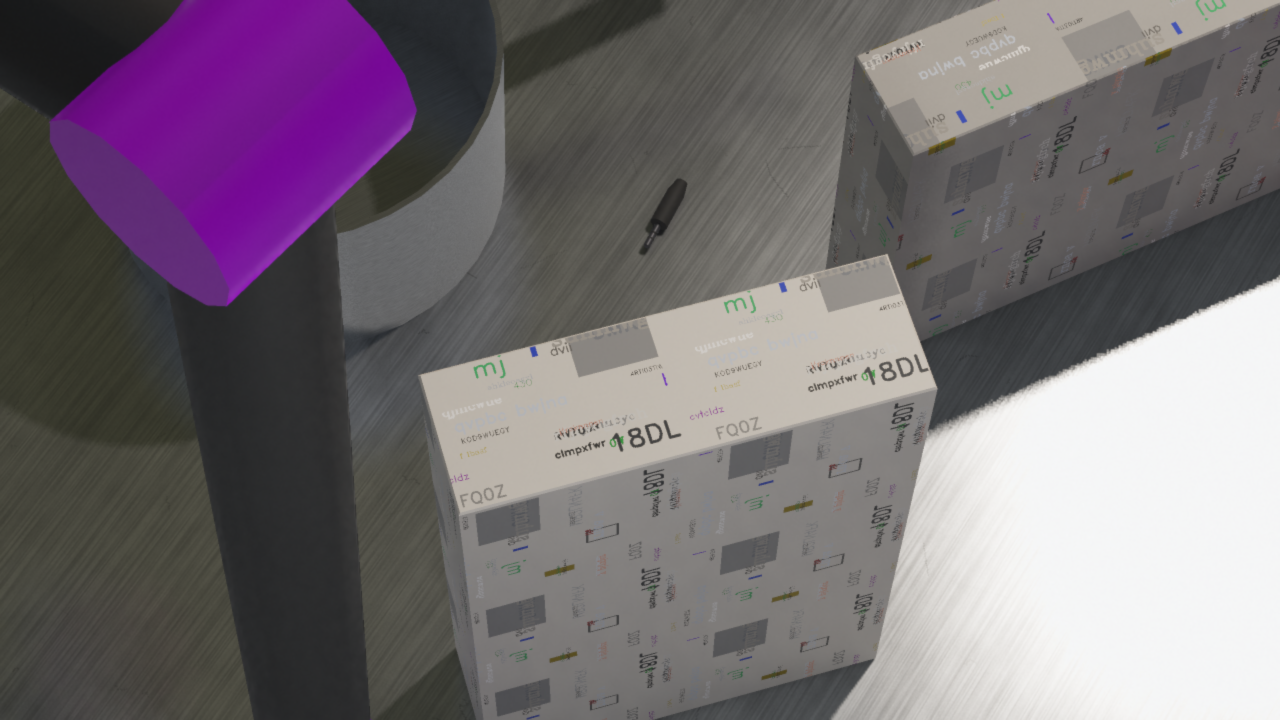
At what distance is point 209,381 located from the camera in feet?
2.488

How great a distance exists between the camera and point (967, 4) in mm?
1518

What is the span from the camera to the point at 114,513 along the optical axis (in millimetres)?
1391

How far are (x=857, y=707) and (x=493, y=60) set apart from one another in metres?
0.351

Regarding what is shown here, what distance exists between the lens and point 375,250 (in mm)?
1354

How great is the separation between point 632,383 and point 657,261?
35.6 cm

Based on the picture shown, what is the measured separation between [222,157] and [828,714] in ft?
2.508

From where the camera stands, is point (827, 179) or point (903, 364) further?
point (827, 179)

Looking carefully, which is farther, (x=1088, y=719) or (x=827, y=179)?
(x=827, y=179)

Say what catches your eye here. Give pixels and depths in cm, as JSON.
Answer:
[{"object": "plug", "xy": [666, 209], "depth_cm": 145.4}]

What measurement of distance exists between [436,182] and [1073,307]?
325 mm

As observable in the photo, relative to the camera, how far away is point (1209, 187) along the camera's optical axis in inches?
56.24

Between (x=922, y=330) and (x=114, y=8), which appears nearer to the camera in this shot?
(x=114, y=8)

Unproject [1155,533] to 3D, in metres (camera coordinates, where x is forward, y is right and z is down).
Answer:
(1.391, 0.242, 0.081)

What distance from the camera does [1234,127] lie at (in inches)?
54.28

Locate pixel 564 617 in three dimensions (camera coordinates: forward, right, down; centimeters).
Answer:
(120.0, -3.1, 10.4)

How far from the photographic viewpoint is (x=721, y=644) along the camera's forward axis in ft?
4.212

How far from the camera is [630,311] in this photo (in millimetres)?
1439
